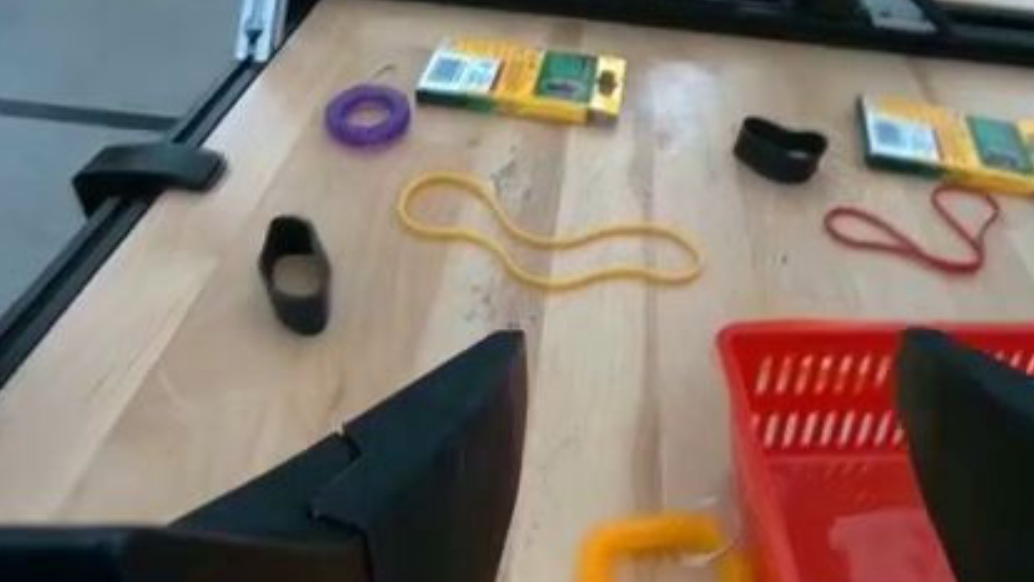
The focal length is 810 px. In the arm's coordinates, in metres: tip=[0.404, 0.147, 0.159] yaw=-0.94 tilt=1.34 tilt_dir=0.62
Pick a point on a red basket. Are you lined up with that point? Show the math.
Red basket: pixel (857, 533)
Where the gripper would land if it went straight down: below the image
Error right in the image ≈ 0.075 m
Error up in the image ≈ 0.088 m
Image right, in the arm's axes = (cos(yaw), sin(yaw)) = (cos(-0.94), sin(-0.94)) = (0.590, -0.808)
Image up, in the arm's axes = (-sin(yaw), cos(yaw)) = (0.808, 0.590)
Move = error right · image right + error up · image up = 0.075 · (0.590, -0.808) + 0.088 · (0.808, 0.590) = (0.115, -0.009) m
Target = tip + move = (0.404, 0.147) + (0.115, -0.009) = (0.519, 0.138) m
Length of the move = √(0.115² + (-0.009)²) = 0.115 m
Lined up (within 0.02 m)? 0.115 ≥ 0.02, so no
